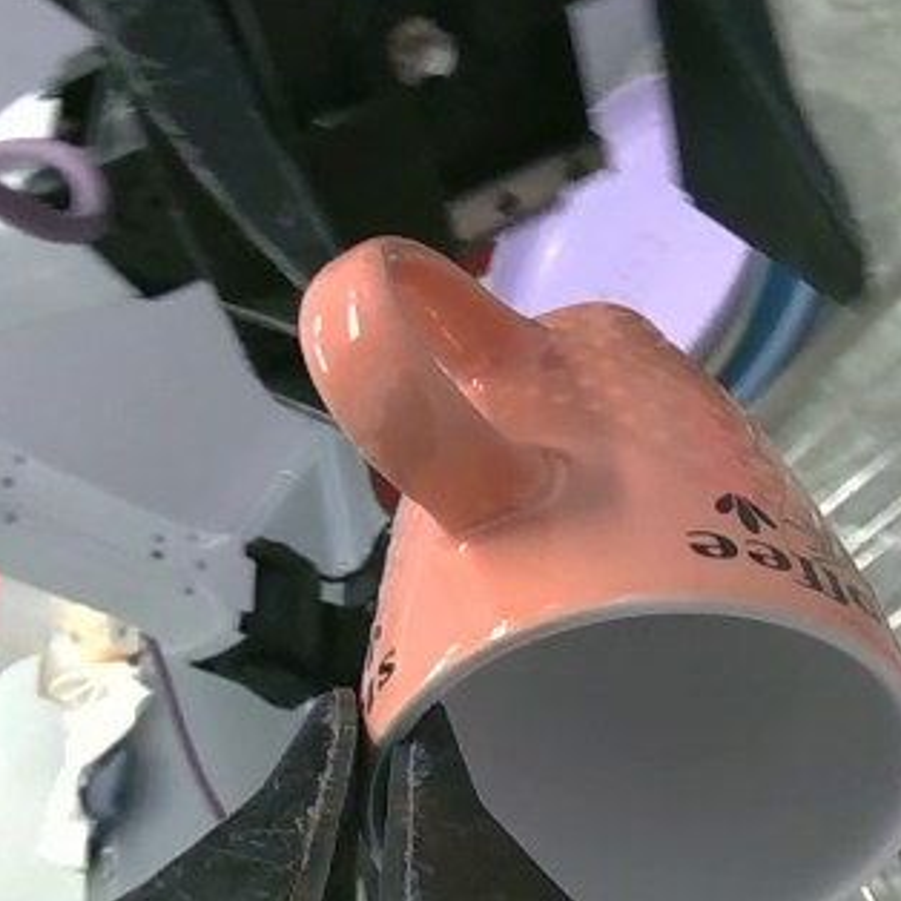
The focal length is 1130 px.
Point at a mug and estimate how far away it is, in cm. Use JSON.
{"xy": [661, 655], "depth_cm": 16.6}
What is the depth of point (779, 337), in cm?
53.0
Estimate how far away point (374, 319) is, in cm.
12.0
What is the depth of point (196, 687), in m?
1.023
